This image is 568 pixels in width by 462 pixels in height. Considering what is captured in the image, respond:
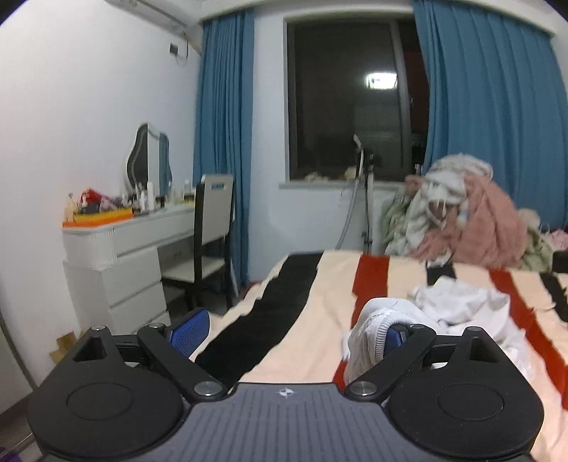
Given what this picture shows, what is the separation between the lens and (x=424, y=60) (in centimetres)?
137.6

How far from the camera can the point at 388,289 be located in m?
0.612

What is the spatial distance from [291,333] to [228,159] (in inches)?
69.51

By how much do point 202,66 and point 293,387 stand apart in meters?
2.458

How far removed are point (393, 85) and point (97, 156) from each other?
6.753 ft

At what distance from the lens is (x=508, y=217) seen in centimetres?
101.2

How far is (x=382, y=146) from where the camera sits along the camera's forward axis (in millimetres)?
1786

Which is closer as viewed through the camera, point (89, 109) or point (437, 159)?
point (89, 109)

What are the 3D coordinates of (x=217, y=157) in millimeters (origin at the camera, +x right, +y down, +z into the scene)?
(-547, -711, 1947)

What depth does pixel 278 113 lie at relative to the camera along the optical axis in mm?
1863

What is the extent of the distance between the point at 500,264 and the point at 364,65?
1701mm

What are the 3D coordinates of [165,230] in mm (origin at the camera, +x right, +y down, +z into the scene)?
(-614, -88, 1242)

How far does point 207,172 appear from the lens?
1978 millimetres

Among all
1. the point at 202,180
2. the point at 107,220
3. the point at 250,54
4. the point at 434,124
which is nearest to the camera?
the point at 107,220

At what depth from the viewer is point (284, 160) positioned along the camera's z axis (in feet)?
6.361

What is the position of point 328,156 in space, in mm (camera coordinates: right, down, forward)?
(319, -699, 1923)

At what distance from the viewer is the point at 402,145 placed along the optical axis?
5.700 feet

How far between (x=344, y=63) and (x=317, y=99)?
1.294ft

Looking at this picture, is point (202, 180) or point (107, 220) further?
point (202, 180)

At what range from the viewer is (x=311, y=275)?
0.668m

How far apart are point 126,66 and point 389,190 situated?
1.941 metres

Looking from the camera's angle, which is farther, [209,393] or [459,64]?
[459,64]

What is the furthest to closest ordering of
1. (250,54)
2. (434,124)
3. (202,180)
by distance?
(250,54), (434,124), (202,180)
